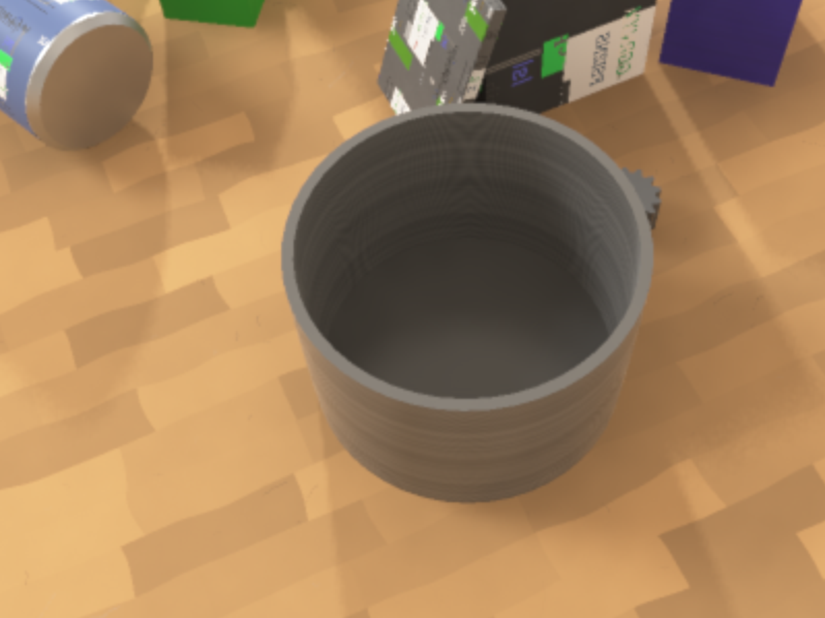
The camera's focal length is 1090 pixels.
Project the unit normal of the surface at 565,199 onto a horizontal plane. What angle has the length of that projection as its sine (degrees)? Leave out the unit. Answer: 89
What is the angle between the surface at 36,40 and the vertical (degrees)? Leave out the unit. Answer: 69
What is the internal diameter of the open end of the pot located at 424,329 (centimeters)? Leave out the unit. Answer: 13.1
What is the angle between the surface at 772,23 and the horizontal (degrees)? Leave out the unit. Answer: 90
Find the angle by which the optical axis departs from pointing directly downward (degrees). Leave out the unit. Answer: 31
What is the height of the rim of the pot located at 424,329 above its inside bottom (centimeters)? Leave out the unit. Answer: 8.8
